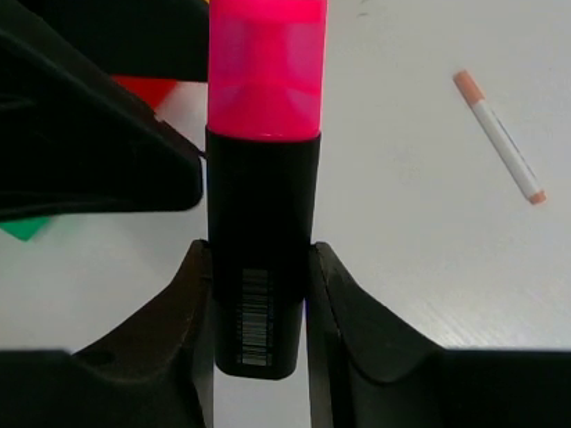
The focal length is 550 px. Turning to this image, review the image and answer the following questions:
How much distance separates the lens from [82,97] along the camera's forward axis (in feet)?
0.320

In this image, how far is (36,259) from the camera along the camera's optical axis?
0.489m

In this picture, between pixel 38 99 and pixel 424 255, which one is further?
pixel 424 255

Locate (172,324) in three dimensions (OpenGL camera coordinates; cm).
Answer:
(-1.9, -1.8, -9.0)

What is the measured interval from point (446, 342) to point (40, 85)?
376 mm

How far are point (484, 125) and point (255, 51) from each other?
1.203 ft

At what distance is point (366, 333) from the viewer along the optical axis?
8.7 cm

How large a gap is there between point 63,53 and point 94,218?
1.352 feet

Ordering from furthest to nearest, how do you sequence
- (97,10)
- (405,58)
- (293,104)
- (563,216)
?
1. (405,58)
2. (563,216)
3. (97,10)
4. (293,104)

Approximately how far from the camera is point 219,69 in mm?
119

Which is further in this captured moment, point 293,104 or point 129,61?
point 129,61

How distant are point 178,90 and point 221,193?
0.396 meters

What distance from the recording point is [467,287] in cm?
41.8

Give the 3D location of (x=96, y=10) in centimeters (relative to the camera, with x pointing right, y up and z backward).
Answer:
(-5.7, 6.1, -15.8)

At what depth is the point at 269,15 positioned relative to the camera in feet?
0.366

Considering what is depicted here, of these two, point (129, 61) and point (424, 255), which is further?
point (424, 255)

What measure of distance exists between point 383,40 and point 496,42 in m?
0.095

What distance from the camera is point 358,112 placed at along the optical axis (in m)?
0.463

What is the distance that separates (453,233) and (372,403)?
1.277 ft

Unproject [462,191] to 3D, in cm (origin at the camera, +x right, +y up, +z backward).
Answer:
(14.0, 1.8, -43.4)

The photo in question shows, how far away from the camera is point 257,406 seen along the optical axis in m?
0.428

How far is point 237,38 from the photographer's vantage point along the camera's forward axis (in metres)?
0.114

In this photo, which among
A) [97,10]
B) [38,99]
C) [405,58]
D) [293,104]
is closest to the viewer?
[38,99]
